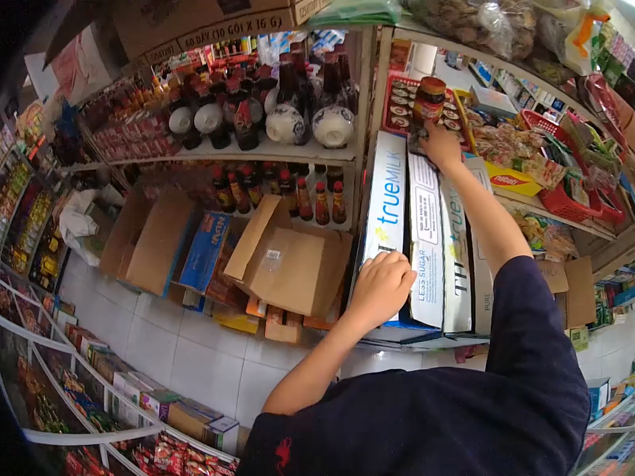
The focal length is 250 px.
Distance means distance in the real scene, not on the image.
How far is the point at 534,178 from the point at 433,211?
0.416 m

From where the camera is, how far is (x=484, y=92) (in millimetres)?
581

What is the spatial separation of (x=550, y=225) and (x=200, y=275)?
1.547 m

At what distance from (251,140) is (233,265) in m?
0.366

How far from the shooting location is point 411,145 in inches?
17.51

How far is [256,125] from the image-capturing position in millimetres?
636

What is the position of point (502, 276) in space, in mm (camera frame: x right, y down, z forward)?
(236, 50, 246)

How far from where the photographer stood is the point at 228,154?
2.353ft

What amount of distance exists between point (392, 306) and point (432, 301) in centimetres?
7.6

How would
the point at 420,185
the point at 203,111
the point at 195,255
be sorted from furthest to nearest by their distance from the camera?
the point at 195,255 > the point at 203,111 > the point at 420,185

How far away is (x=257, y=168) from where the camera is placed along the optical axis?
1033mm

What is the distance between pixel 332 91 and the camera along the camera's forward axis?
50.4 cm

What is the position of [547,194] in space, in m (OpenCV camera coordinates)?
(0.708, -0.141, 0.495)

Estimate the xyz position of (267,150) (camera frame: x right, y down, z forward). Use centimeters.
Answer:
(-15.5, -26.3, 69.4)

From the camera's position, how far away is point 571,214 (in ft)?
1.520

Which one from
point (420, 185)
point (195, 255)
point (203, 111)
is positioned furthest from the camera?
point (195, 255)

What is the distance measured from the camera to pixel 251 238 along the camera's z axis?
0.699m

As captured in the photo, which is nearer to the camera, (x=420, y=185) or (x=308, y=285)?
(x=420, y=185)

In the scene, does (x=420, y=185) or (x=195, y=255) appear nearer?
(x=420, y=185)

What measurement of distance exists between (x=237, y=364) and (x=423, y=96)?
4.823ft

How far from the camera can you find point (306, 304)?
803 millimetres

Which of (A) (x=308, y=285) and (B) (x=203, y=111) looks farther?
(A) (x=308, y=285)

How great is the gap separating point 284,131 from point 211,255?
44.8 centimetres
